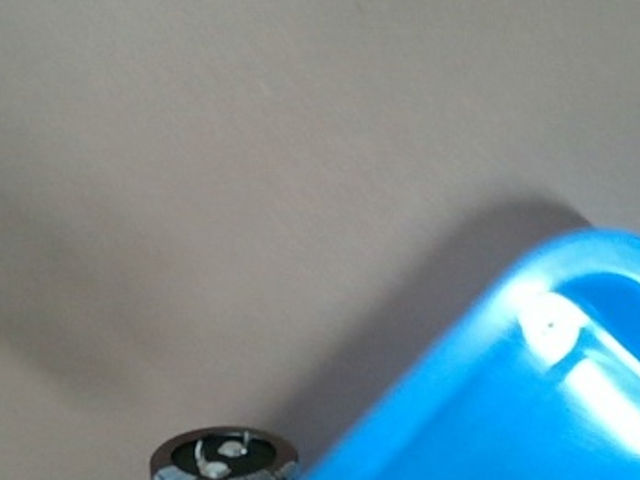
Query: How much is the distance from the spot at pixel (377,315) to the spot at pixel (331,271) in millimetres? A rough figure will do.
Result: Approximately 23 millimetres.
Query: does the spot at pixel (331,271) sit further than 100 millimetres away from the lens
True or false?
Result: True.
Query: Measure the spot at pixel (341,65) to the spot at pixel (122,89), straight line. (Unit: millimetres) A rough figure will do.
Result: Approximately 70 millimetres.
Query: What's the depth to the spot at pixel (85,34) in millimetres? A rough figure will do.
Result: Approximately 222 millimetres.
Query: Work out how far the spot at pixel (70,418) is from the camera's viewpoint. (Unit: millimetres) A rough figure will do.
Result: Approximately 240 millimetres.
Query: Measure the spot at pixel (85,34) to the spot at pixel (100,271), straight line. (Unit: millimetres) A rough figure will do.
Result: Approximately 76 millimetres.
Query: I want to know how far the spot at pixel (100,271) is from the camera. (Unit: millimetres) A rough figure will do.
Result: Approximately 234 millimetres.
